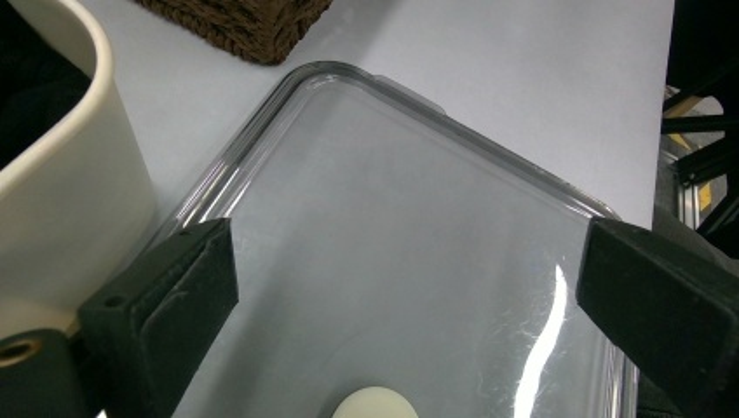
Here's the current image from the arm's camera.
A string stretched from the basket near 248,23 to pixel 413,87 would measure 8.9 cm.
The 3D distance between pixel 654,16 and pixel 164,126 comes to 37.7 cm.
Out of the basket near 248,23 and pixel 413,87, the one further from the camera is pixel 413,87.
The range from the camera to pixel 164,126 is 16.1 cm.
Comparing pixel 654,16 and pixel 142,67, the more distant object is pixel 654,16.
Comparing pixel 194,65 and pixel 579,121, the more distant object is pixel 579,121.
The distance between the lens and pixel 180,63 is 17.4 cm.
From pixel 194,65 to pixel 142,67 it is 2.2 cm.
